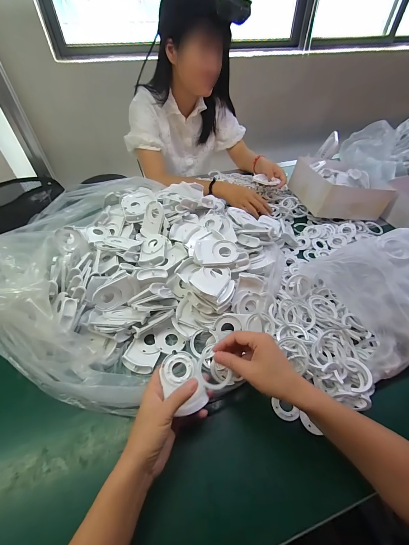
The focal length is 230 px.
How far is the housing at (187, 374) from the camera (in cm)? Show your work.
Edges: (173, 353), (192, 414)
Actual size ~ 9.0 cm
Size in the image = sqrt((192 - 173)**2 + (414 - 353)**2) = 64 px
Distance = focal length * actual size / size in the image = 230 * 9.0 / 64 = 32.3 cm
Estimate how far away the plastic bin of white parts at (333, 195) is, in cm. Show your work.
Edges: (290, 178), (383, 213)
Actual size ~ 29.6 cm
Size in the image = sqrt((383 - 290)**2 + (213 - 178)**2) = 99 px
Distance = focal length * actual size / size in the image = 230 * 29.6 / 99 = 68.8 cm
